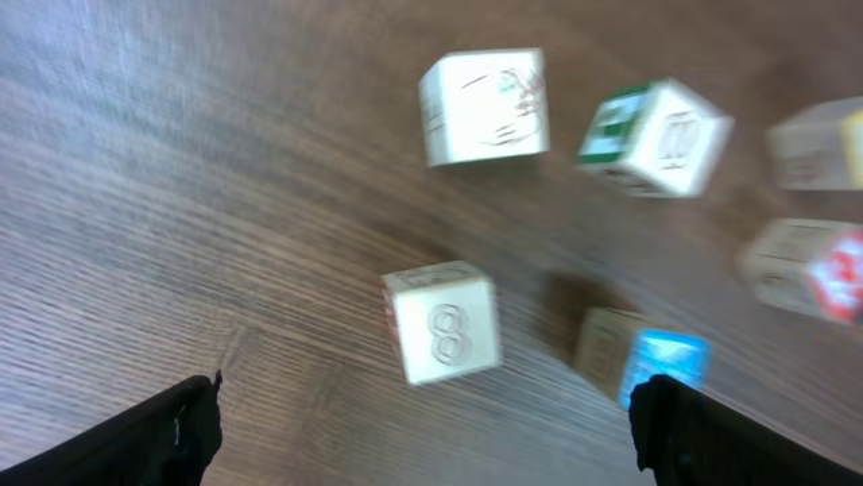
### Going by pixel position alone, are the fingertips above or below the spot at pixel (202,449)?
above

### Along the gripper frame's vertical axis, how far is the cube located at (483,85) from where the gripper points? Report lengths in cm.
5.6 up

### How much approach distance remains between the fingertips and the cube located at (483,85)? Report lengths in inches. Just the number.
3.1

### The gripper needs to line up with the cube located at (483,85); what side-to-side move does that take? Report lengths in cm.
1.7 to the right

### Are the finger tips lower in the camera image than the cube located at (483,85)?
yes

